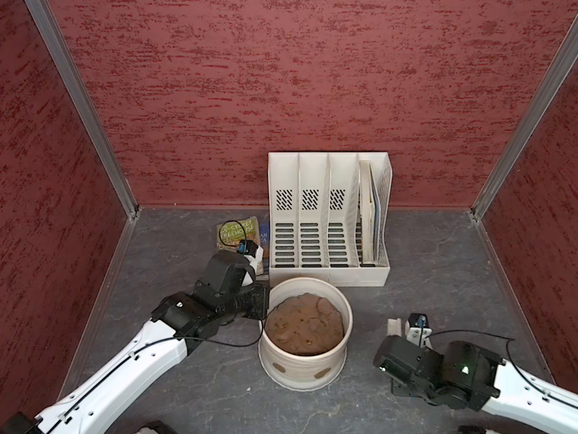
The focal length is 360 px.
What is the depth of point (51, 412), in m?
0.418
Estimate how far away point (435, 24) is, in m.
0.825
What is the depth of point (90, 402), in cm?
43.1
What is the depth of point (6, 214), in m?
0.722
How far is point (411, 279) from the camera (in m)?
1.061
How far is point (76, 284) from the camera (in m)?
0.952
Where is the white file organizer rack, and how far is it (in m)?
(330, 213), 1.164 m
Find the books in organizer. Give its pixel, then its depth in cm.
(370, 207), 91.8 cm
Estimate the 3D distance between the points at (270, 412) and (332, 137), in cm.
74.5
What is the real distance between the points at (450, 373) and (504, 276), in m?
0.784
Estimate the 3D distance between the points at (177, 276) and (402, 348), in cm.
72.3
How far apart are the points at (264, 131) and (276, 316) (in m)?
0.523
